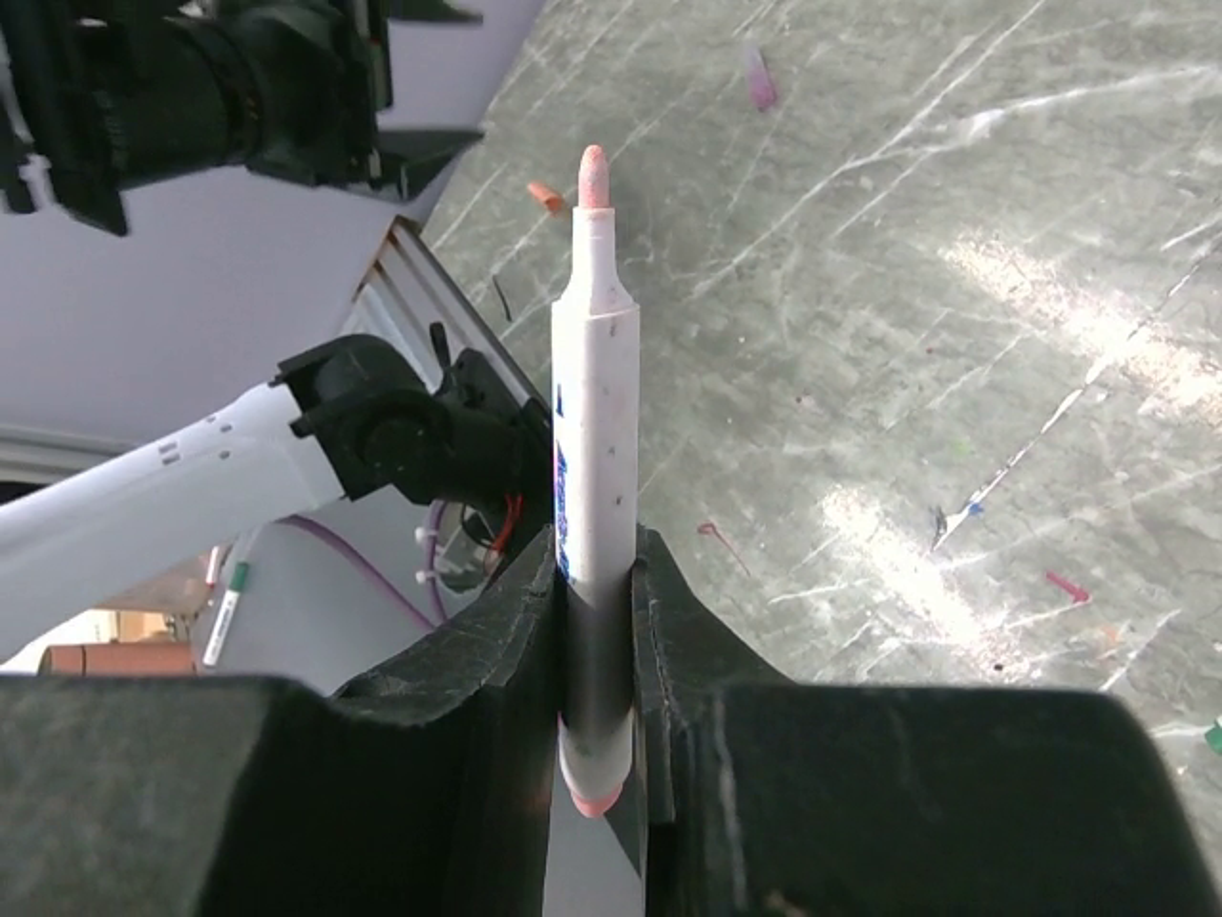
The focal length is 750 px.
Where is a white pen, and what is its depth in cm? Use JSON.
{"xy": [596, 316], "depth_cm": 10.2}
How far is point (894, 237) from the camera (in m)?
0.356
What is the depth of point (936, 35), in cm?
35.8
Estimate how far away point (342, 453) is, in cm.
40.2
